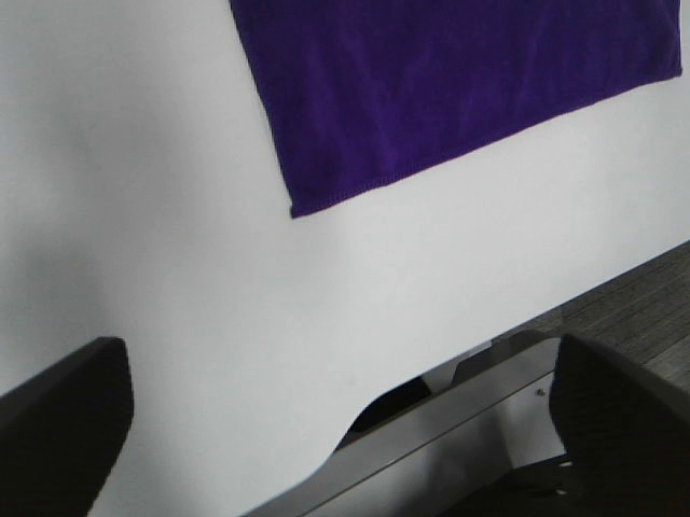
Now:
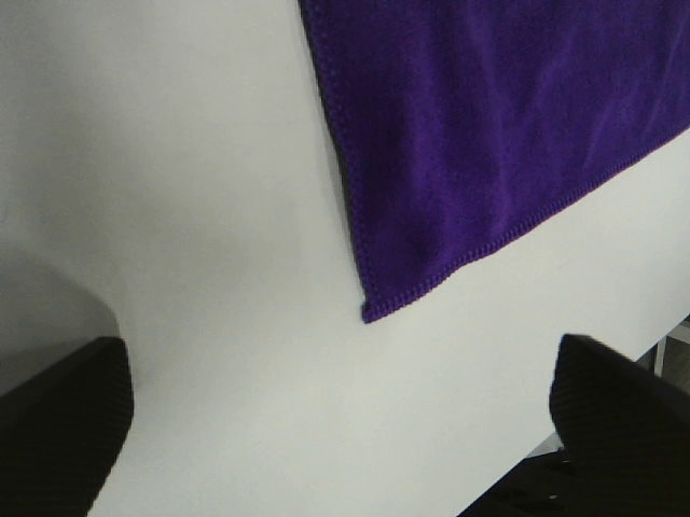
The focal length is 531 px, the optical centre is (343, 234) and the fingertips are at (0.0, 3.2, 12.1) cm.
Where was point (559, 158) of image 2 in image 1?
[434, 126]
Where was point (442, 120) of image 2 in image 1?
[333, 94]
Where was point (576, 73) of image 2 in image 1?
[438, 70]
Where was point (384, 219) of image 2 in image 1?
[297, 152]
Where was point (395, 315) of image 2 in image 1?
[313, 215]
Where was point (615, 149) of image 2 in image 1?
[487, 124]
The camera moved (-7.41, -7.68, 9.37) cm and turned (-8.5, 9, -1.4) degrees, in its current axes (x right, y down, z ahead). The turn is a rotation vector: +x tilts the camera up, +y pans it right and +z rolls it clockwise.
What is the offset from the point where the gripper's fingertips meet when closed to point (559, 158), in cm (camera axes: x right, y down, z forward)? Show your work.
In image 1: (434, 126)
Lens distortion: small
With the camera's turn undone = (434, 126) rotated by (8.5, -9, 1.4) degrees = (355, 44)
Parallax in x = 355 − 559 = -204 px
Pixels from centre = 355 − 343 = 12 px
Depth = (focal length × move right − pixels from centre × move ahead) / parallax = (531 × (-7.41) − 12 × 9.37) / (-204) = (-3934.71 − 112.44) / (-204) = -4047.15 / (-204) = 19.8 cm
Right of the camera = (x − centre x) × depth / focal length = (559 − 343) × 19.8 / 531 = 8.1 cm
Down from the camera = (y − centre y) × depth / focal length = (158 − 234) × 19.8 / 531 = -2.8 cm
Offset = (right, down, depth) − fingertips = (8.1, -2.8, 19.8) − (0.0, 3.2, 12.1) = (8.1, -6.0, 7.7) cm
Would the fingertips close on that exact spot? no
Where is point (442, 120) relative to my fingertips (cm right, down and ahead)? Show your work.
In image 1: (333, 94)
Lens distortion: small
With the camera's turn undone = (333, 94) rotated by (8.5, -9, 1.4) degrees = (250, 1)
Parallax in x = 250 − 442 = -192 px
Pixels from centre = 250 − 343 = -93 px
Depth = (focal length × move right − pixels from centre × move ahead) / parallax = (531 × (-7.41) − (-93) × 9.37) / (-192) = (-3934.71 − (-871.41)) / (-192) = -3063.3 / (-192) = 16.0 cm
Right of the camera = (x − centre x) × depth / focal length = (442 − 343) × 16.0 / 531 = 3.0 cm
Down from the camera = (y − centre y) × depth / focal length = (120 − 234) × 16.0 / 531 = -3.4 cm
Offset = (right, down, depth) − fingertips = (3.0, -3.4, 16.0) − (0.0, 3.2, 12.1) = (3.0, -6.6, 3.9) cm
Would the fingertips close on that exact spot? no
